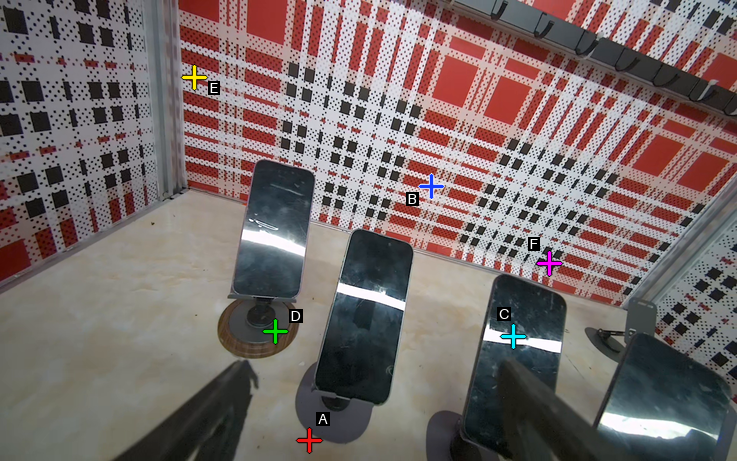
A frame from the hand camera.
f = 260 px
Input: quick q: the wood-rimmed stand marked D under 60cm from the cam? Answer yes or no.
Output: yes
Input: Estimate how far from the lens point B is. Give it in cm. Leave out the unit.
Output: 61.3
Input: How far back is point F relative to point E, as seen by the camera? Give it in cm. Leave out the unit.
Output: 19.6
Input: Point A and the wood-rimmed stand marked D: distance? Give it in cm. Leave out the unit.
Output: 11.7
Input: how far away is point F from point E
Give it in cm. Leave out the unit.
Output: 91.9
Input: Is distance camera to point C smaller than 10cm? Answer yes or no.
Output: no
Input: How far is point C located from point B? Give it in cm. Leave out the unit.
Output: 41.0
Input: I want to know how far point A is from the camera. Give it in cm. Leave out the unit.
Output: 24.4
